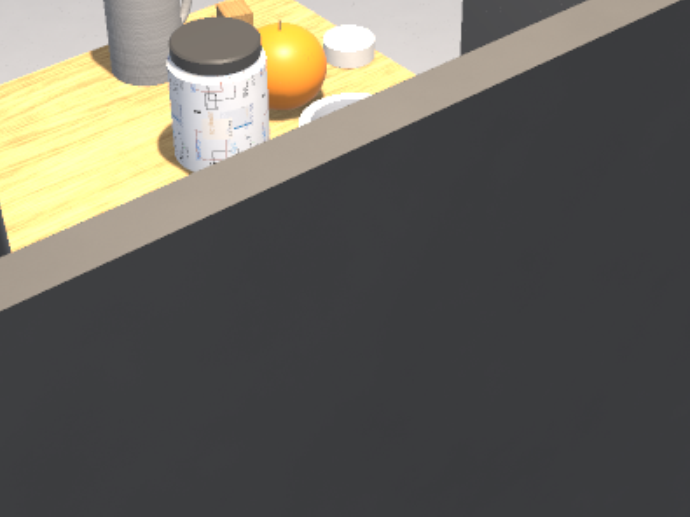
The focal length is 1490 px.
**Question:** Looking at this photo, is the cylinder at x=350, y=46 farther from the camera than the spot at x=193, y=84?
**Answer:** Yep

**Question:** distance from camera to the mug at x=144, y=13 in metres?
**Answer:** 1.36

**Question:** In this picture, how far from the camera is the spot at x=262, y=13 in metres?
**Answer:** 1.52

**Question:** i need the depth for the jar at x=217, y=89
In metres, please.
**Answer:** 1.23

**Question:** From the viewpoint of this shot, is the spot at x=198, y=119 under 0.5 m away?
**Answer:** Nope

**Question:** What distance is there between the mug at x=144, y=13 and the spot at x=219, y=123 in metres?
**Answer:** 0.18

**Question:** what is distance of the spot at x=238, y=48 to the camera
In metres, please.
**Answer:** 1.23

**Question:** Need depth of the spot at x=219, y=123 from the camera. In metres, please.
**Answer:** 1.25

